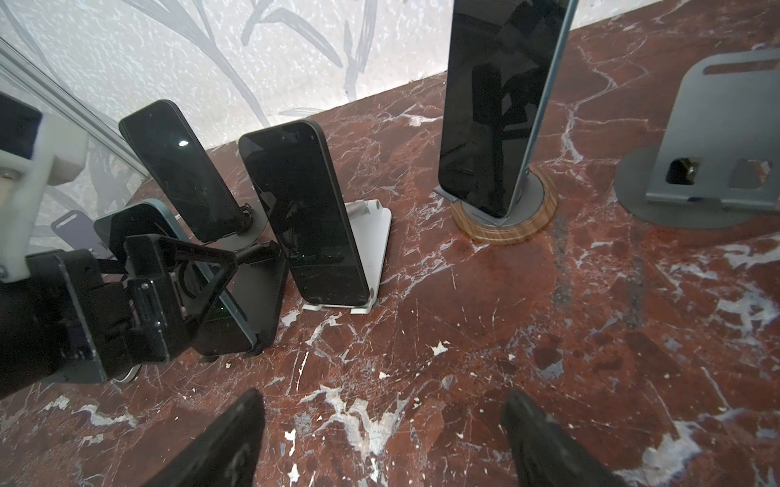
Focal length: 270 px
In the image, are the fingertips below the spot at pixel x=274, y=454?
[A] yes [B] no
B
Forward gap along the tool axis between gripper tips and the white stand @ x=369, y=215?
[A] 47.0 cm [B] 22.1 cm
B
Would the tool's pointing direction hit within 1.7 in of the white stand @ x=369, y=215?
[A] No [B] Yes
B
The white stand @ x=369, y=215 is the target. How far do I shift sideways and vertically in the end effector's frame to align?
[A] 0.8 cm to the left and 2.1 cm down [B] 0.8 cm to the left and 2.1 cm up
A
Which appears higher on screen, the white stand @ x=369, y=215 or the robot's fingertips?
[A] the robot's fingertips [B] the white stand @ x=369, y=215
B
